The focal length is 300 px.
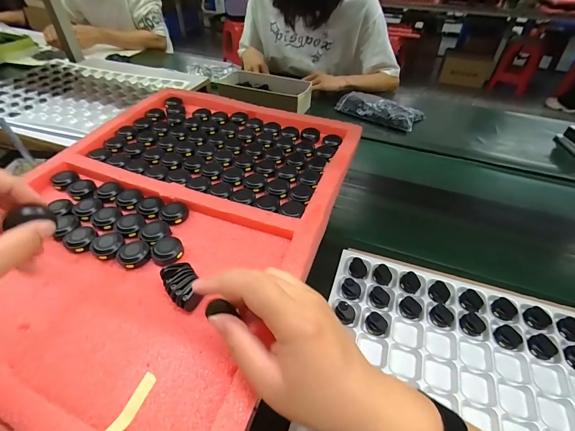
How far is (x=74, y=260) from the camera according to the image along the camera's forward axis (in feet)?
1.013

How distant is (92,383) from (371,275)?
39.9cm

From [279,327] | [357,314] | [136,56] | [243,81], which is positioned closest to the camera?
[279,327]

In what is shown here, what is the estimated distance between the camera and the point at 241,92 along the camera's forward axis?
0.935m

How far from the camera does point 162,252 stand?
304 millimetres

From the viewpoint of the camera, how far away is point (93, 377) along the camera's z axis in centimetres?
23.4

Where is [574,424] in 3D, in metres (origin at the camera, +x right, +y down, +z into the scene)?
(0.343, 0.250, 0.364)

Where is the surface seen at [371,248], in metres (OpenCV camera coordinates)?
(0.156, 0.062, 0.565)

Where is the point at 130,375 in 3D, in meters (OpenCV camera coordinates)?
(-0.121, 0.123, 0.236)

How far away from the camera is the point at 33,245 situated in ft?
0.708

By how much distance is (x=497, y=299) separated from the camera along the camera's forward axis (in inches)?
18.51

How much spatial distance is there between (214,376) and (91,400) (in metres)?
0.089

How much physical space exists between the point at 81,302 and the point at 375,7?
1162 millimetres

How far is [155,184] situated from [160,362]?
0.685 ft

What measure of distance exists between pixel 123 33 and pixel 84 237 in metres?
1.391

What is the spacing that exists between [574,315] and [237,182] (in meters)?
0.529

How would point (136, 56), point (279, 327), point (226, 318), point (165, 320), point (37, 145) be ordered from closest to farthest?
point (279, 327), point (226, 318), point (165, 320), point (37, 145), point (136, 56)

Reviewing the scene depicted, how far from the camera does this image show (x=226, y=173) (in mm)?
396

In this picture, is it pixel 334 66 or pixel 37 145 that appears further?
pixel 334 66

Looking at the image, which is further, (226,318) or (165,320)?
(165,320)

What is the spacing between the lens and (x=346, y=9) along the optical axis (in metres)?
1.035

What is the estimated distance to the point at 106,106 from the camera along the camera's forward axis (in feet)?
2.501

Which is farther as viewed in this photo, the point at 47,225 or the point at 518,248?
the point at 518,248
